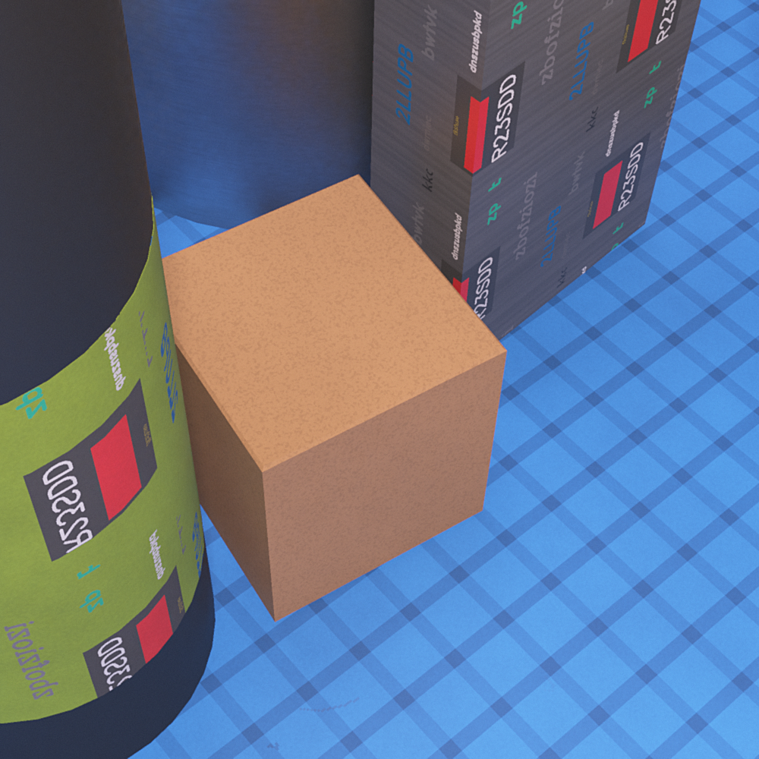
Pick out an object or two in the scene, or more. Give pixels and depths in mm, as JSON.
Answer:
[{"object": "box", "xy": [329, 392], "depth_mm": 332}]

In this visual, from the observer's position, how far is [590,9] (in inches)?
13.82

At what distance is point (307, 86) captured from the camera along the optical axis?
409 millimetres

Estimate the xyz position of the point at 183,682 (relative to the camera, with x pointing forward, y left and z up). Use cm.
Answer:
(35.6, 4.9, -7.6)

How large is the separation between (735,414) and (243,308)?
162mm

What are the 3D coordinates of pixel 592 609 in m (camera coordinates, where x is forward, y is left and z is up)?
(0.384, -0.058, -0.062)

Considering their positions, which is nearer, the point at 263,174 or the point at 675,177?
the point at 263,174

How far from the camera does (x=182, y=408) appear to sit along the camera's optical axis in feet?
0.987

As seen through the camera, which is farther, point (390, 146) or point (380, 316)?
point (390, 146)

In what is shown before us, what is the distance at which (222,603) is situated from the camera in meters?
0.383

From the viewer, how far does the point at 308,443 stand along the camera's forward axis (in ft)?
1.061

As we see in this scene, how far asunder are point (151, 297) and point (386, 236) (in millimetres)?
115

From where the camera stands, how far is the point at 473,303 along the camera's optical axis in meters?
0.407

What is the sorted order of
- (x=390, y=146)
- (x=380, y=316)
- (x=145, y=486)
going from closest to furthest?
(x=145, y=486) → (x=380, y=316) → (x=390, y=146)

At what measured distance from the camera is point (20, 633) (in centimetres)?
28.8

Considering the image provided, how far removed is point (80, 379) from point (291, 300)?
113 mm

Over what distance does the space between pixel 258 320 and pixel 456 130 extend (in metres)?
0.069

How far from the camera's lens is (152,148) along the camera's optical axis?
44.4 cm
